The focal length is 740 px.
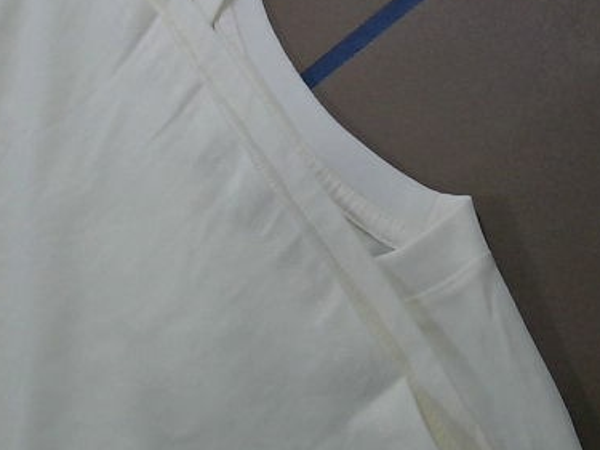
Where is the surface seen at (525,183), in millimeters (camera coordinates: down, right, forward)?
(-16, 85, 278)

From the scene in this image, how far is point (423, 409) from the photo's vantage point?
0.908ft

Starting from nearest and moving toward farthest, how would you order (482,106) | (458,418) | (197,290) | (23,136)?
1. (458,418)
2. (482,106)
3. (197,290)
4. (23,136)

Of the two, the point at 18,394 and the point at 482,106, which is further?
the point at 18,394

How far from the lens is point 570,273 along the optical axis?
0.265 meters

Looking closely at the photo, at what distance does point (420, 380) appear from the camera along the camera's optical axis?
0.279m

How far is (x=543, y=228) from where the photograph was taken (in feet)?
0.893

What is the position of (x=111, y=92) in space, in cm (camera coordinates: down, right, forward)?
(-7.0, -9.9, 38.6)

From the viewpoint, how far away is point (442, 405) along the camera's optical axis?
0.273 meters

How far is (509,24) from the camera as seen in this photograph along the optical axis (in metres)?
0.292

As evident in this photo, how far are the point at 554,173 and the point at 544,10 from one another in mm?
67

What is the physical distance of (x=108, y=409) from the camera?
1.119 ft

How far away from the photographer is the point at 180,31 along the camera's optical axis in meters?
0.371

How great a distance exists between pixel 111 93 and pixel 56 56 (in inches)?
2.03

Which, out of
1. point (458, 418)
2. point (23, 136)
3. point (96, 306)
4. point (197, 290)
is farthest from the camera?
point (23, 136)

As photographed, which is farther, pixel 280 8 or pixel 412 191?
pixel 280 8

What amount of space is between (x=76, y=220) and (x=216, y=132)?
8.9cm

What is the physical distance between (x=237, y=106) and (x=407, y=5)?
0.296ft

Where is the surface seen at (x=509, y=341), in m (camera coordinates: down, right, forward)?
(0.042, 0.075, 0.267)

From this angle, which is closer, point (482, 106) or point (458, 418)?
point (458, 418)

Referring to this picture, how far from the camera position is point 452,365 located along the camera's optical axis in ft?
0.901

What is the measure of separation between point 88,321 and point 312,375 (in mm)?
121

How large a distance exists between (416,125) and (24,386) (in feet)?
0.740
